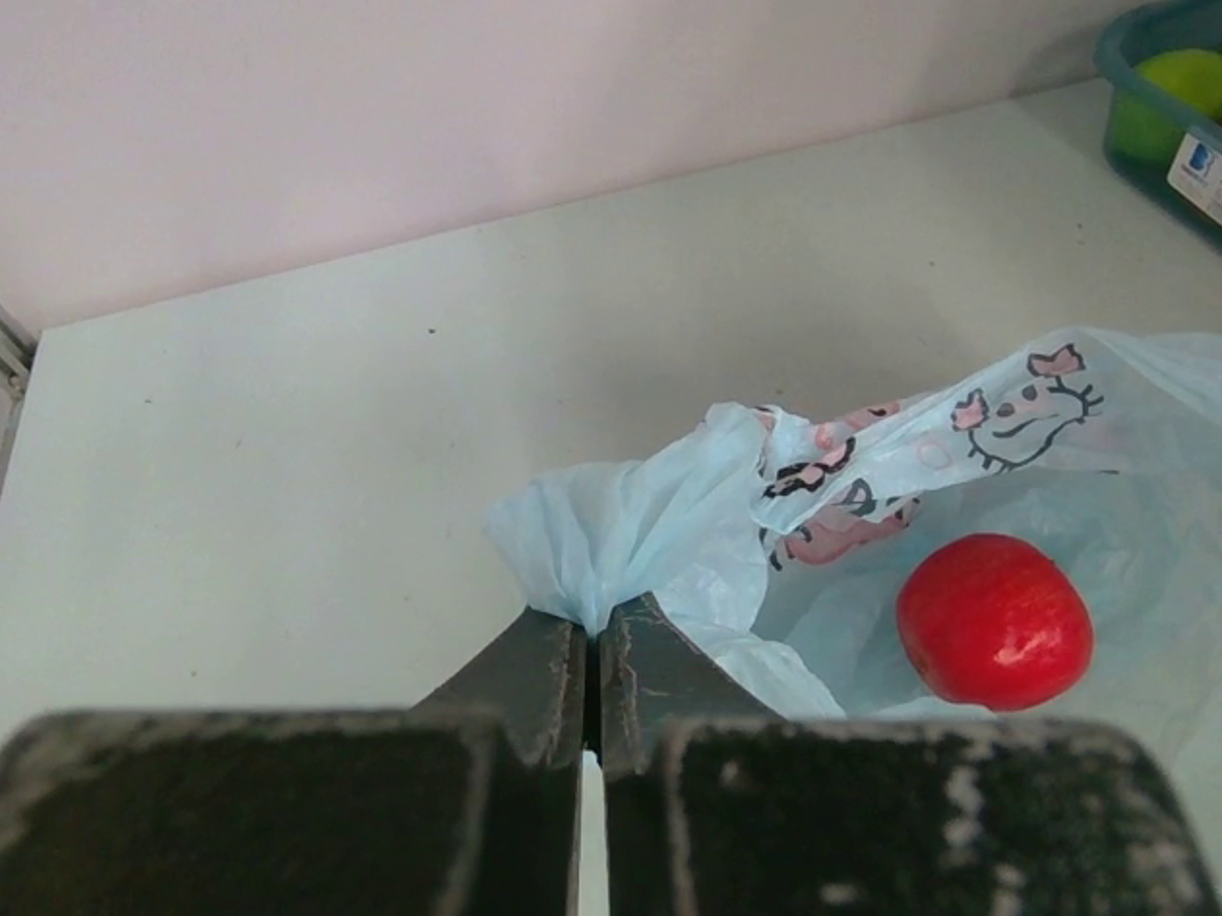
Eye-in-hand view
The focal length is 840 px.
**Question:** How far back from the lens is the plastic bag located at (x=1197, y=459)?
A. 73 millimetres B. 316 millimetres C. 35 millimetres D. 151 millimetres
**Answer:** B

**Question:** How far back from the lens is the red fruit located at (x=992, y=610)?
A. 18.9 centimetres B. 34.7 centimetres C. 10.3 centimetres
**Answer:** B

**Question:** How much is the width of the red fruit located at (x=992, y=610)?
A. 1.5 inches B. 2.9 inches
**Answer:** B

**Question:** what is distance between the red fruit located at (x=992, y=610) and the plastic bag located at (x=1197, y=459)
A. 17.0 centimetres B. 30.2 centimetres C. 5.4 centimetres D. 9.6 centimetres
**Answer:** D

